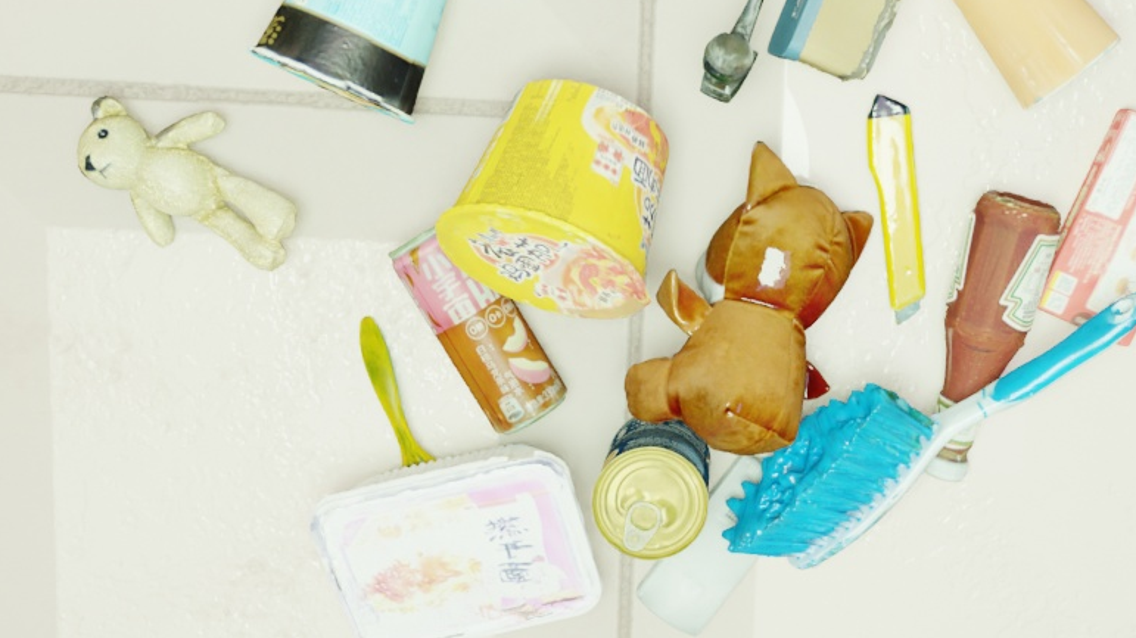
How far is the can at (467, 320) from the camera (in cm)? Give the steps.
Edges: (421, 233), (538, 419)
Real size ~ 15.0 cm
Size in pixels = sqrt((538 - 421)**2 + (419 - 233)**2) = 220 px
Focal length ~ 1350 px
Depth = focal length * real size / size in pixels = 1350 * 15.0 / 220 = 92.0 cm
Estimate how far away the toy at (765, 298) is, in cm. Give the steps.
Edges: (760, 141), (651, 423)
Real size ~ 20.1 cm
Size in pixels = sqrt((760 - 651)**2 + (423 - 141)**2) = 302 px
Depth = focal length * real size / size in pixels = 1350 * 20.1 / 302 = 89.9 cm
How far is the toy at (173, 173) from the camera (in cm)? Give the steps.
Edges: (76, 156), (296, 206)
Real size ~ 14.9 cm
Size in pixels = sqrt((296 - 76)**2 + (206 - 156)**2) = 226 px
Depth = focal length * real size / size in pixels = 1350 * 14.9 / 226 = 89.0 cm
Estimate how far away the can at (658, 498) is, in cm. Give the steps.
Edges: (650, 423), (650, 560)
Real size ~ 9.3 cm
Size in pixels = 560 - 423 = 137 px
Depth = focal length * real size / size in pixels = 1350 * 9.3 / 137 = 91.6 cm
